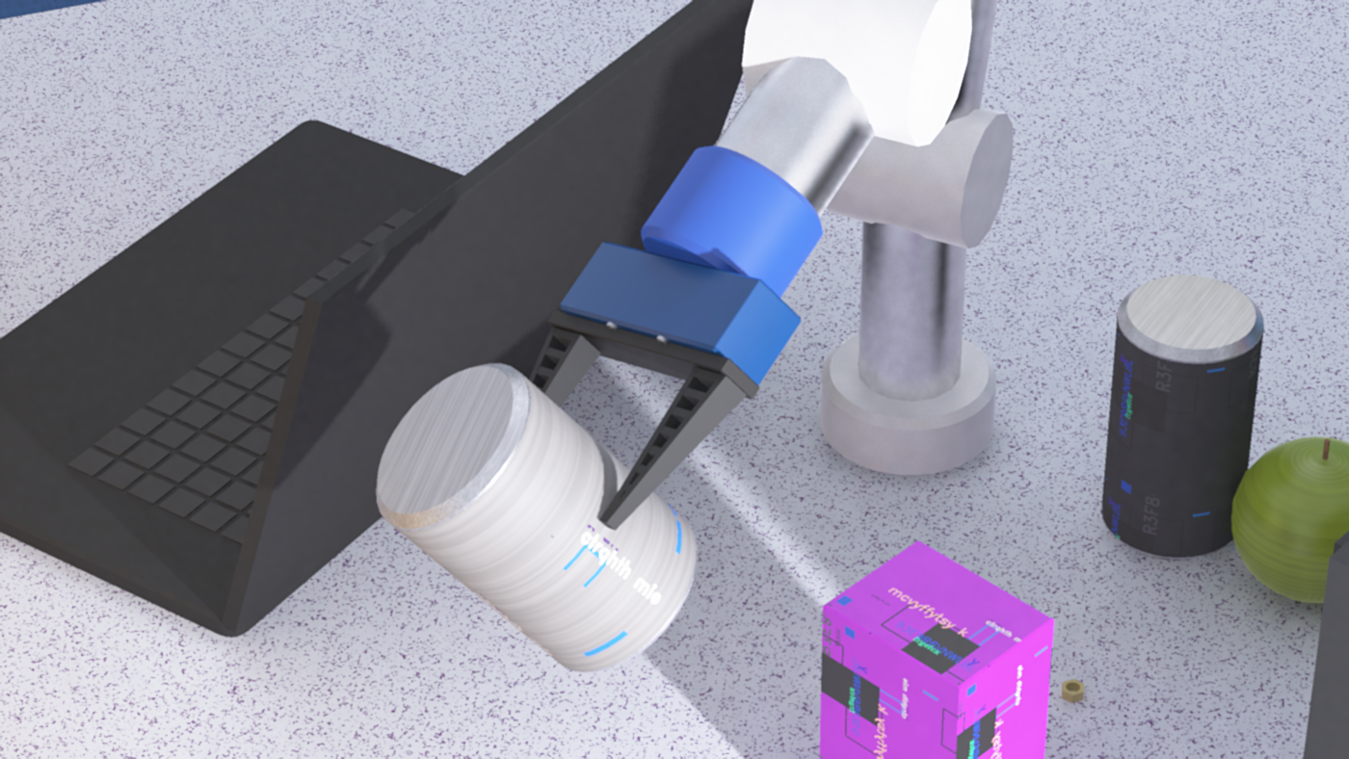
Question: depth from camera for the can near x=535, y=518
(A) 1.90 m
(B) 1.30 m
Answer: (B) 1.30 m

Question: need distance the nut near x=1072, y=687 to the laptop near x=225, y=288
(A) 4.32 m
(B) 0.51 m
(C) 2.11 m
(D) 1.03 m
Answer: (B) 0.51 m

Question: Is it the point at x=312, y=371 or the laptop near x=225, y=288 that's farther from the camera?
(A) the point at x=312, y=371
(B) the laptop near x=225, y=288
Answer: (B) the laptop near x=225, y=288

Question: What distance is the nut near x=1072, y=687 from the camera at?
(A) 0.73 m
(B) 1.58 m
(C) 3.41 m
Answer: (B) 1.58 m

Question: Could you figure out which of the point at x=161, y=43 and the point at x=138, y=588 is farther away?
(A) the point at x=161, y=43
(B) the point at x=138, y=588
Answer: (A) the point at x=161, y=43

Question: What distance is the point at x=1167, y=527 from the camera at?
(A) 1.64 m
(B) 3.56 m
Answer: (A) 1.64 m

